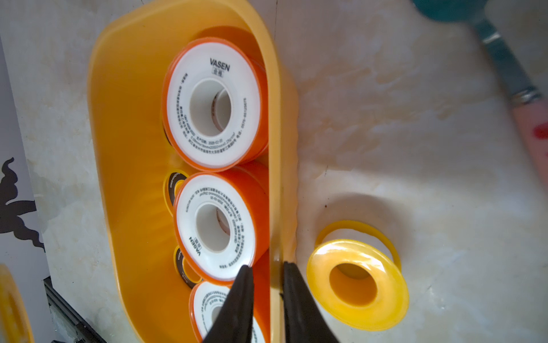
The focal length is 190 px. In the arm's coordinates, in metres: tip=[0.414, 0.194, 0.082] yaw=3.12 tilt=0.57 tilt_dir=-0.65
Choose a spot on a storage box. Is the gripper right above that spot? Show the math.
Storage box: at (124, 119)
Spot straight below the gripper: (269, 275)
Error right in the image ~ -0.158 m
Error up in the image ~ 0.078 m
Image right, in the arm's axes = (cos(yaw), sin(yaw)) = (cos(3.12), sin(3.12)) = (-1.000, 0.022)
Image up, in the arm's axes = (-sin(yaw), cos(yaw)) = (-0.022, -1.000)
Move = error right * image right + error up * image up = -0.158 * (-1.000, 0.022) + 0.078 * (-0.022, -1.000) = (0.156, -0.081) m
Target = tip + move = (0.414, 0.194) + (0.156, -0.081) = (0.570, 0.113) m
Length of the move = sqrt(0.156**2 + (-0.081)**2) = 0.176 m
Lined up (within 0.02 m)? 0.176 >= 0.02, so no
